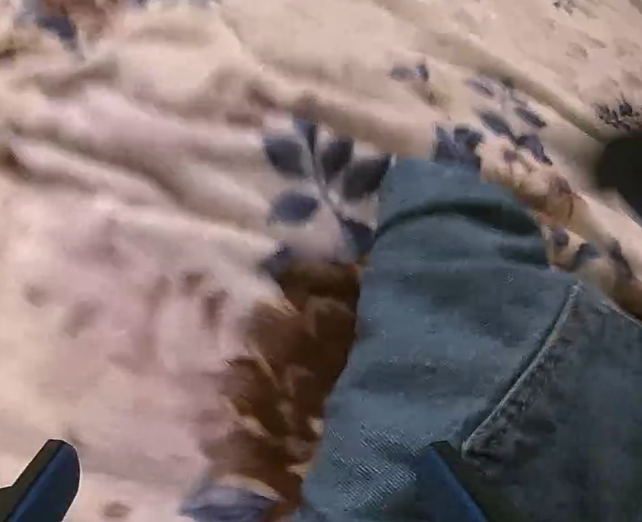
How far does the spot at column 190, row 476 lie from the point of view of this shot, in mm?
~146 mm
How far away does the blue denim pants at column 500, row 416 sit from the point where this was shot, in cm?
~11.6 cm
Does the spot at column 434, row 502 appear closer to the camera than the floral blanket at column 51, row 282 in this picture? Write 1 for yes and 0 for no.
1
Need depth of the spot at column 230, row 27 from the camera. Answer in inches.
~9.3 in
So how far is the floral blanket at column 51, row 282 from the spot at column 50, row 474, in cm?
~11.4 cm
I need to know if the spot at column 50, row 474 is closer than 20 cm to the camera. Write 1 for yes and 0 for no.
1
